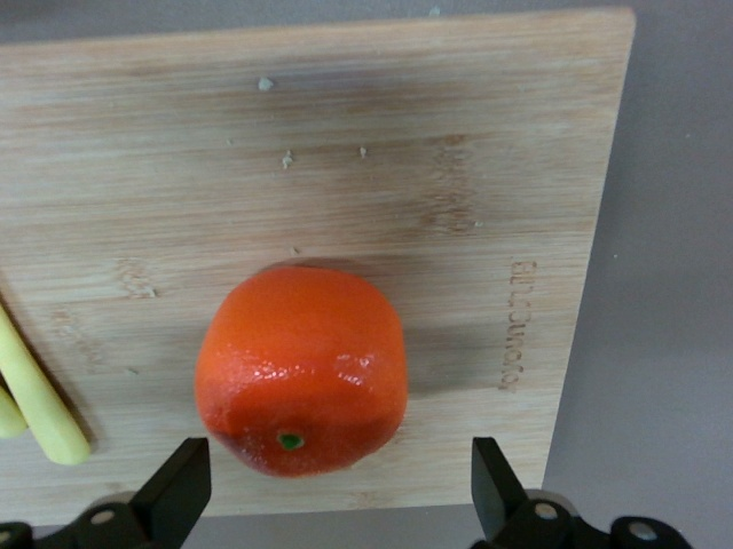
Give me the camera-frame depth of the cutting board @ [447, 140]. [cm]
I'd estimate 14.9 centimetres.
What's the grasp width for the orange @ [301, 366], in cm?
I'd put it at 6.9 centimetres.
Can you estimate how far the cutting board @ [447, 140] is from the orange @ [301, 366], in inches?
Approximately 3.5 inches.
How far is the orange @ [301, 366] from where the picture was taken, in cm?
13.1 centimetres or so.
